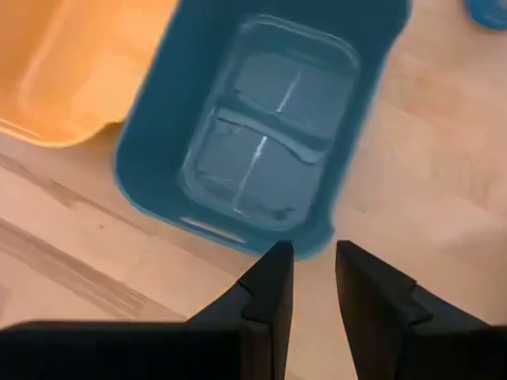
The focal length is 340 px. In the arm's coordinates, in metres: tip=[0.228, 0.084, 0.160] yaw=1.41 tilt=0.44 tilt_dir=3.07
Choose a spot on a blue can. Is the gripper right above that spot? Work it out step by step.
Blue can: at (499, 19)
Spot straight below the gripper: (306, 234)
Gap right in the picture ≈ 0.161 m
Gap up in the picture ≈ 0.176 m
Picture right, in the arm's axes = (cos(yaw), sin(yaw)) = (cos(1.41), sin(1.41)) = (0.160, 0.987)
Picture up, in the arm's axes = (-sin(yaw), cos(yaw)) = (-0.987, 0.160)
Move = gap right × picture right + gap up × picture up = 0.161 × (0.160, 0.987) + 0.176 × (-0.987, 0.160) = (-0.148, 0.187) m
Goal = tip + move = (0.228, 0.084) + (-0.148, 0.187) = (0.080, 0.271) m
Length of the move = √((-0.148)² + 0.187²) = 0.238 m
Lined up (within 0.02 m)? 0.238 ≥ 0.02, so no
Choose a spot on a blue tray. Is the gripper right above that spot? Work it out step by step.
Blue tray: at (236, 147)
Spot straight below the gripper: (306, 234)
Gap right in the picture ≈ -0.057 m
Gap up in the picture ≈ 0.071 m
Picture right, in the arm's axes = (cos(yaw), sin(yaw)) = (cos(1.41), sin(1.41)) = (0.160, 0.987)
Picture up, in the arm's axes = (-sin(yaw), cos(yaw)) = (-0.987, 0.160)
Move = gap right × picture right + gap up × picture up = -0.057 × (0.160, 0.987) + 0.071 × (-0.987, 0.160) = (-0.079, -0.045) m
Goal = tip + move = (0.228, 0.084) + (-0.079, -0.045) = (0.149, 0.039) m
Length of the move = √((-0.079)² + (-0.045)²) = 0.091 m
Lined up (within 0.02 m)? 0.091 ≥ 0.02, so no
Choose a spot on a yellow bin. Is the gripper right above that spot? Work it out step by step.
Yellow bin: at (48, 58)
Spot straight below the gripper: (306, 234)
Gap right in the picture ≈ -0.224 m
Gap up in the picture ≈ 0.150 m
Picture right, in the arm's axes = (cos(yaw), sin(yaw)) = (cos(1.41), sin(1.41)) = (0.160, 0.987)
Picture up, in the arm's axes = (-sin(yaw), cos(yaw)) = (-0.987, 0.160)
Move = gap right × picture right + gap up × picture up = -0.224 × (0.160, 0.987) + 0.150 × (-0.987, 0.160) = (-0.184, -0.197) m
Goal = tip + move = (0.228, 0.084) + (-0.184, -0.197) = (0.044, -0.113) m
Length of the move = √((-0.184)² + (-0.197)²) = 0.270 m
Lined up (within 0.02 m)? 0.270 ≥ 0.02, so no
